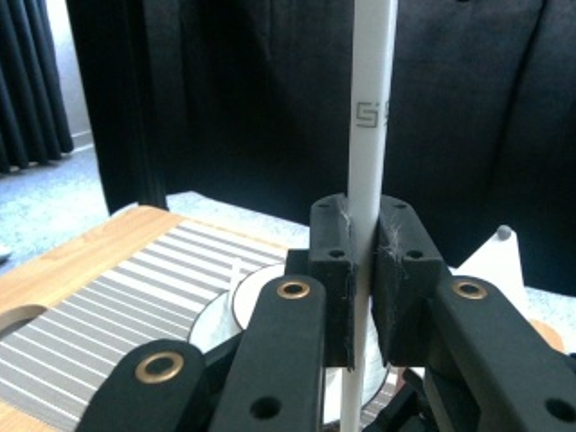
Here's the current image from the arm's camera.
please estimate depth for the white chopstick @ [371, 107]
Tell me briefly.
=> The camera is separated from the white chopstick @ [371, 107] by 0.081 m.
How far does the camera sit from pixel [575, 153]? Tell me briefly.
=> Pixel [575, 153] appears at a camera distance of 0.990 m.
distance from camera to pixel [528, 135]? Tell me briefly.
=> In this image, the depth of pixel [528, 135] is roughly 1.024 m.
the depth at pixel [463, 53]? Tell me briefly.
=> Seen from the camera, pixel [463, 53] lies at a depth of 1.017 m.
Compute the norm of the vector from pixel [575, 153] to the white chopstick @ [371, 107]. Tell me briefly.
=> Measured point to point, pixel [575, 153] and the white chopstick @ [371, 107] are 1.195 m apart.
